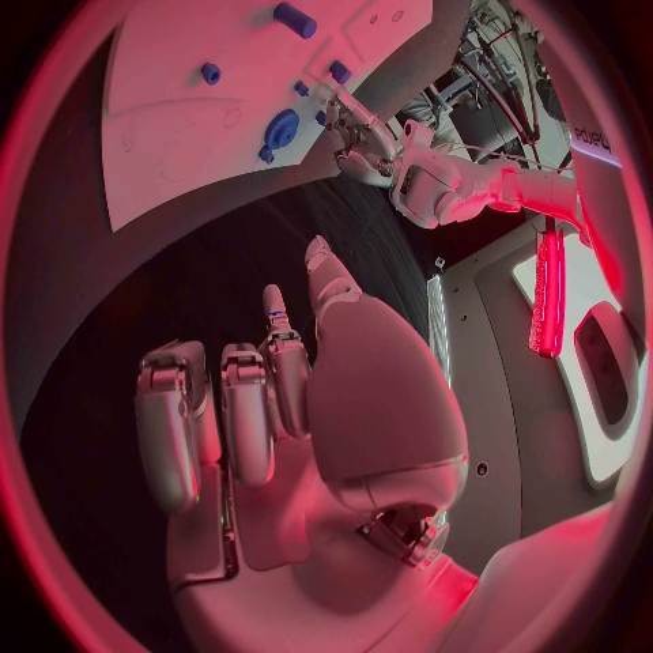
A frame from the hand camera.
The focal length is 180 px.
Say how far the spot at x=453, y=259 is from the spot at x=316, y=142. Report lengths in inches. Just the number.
104.8
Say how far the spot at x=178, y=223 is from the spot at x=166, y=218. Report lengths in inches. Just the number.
1.2
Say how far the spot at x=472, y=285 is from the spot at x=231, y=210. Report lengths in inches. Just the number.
97.9
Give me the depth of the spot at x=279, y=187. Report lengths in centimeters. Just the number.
41.2
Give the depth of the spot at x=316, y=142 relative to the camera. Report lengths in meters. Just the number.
0.349
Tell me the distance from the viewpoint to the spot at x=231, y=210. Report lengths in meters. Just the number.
0.315
